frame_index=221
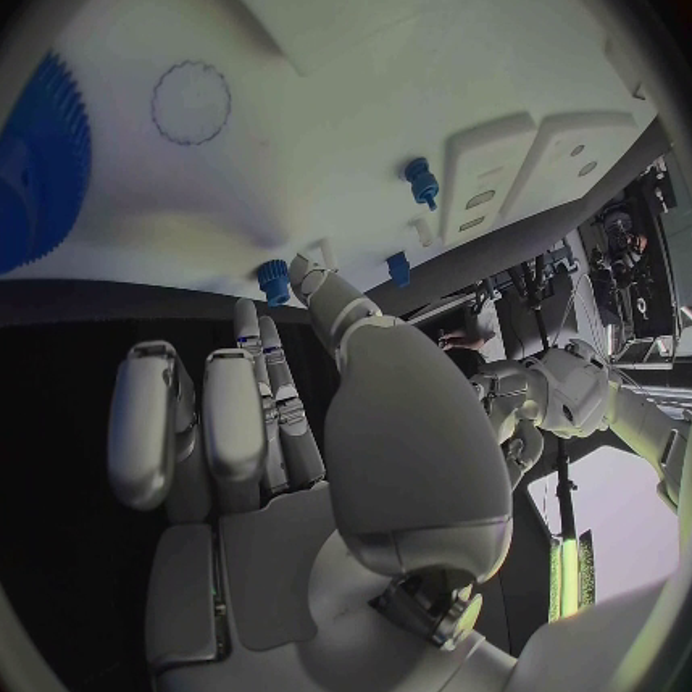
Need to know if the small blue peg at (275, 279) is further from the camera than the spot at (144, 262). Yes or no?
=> yes
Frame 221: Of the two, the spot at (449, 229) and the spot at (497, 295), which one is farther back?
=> the spot at (497, 295)
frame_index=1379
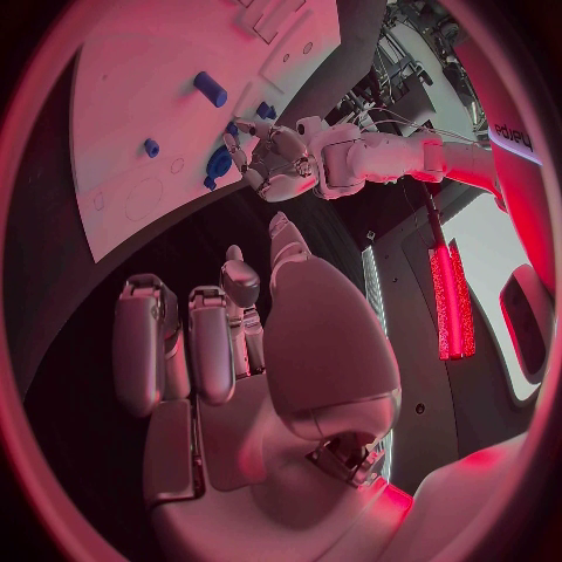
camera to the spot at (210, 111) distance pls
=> Somewhere near 0.153 m.
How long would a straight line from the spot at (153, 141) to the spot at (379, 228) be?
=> My estimate is 3.073 m.
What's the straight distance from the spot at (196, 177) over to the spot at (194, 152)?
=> Around 0.054 m.
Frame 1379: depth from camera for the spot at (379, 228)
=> I'd say 2.396 m.
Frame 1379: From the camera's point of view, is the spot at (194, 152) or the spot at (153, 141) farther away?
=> The spot at (194, 152) is the more distant one.
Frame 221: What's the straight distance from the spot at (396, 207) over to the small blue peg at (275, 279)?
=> About 0.086 m, straight-line.
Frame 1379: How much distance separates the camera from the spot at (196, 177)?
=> I'd say 0.241 m.
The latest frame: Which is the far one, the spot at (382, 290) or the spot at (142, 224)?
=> The spot at (382, 290).
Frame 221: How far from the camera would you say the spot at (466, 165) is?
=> Roughly 0.092 m.
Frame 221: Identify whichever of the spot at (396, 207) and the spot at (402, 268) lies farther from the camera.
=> The more distant is the spot at (402, 268).
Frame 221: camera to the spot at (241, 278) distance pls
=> The depth is 0.132 m.
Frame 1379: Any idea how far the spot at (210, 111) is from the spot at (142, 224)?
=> approx 0.170 m
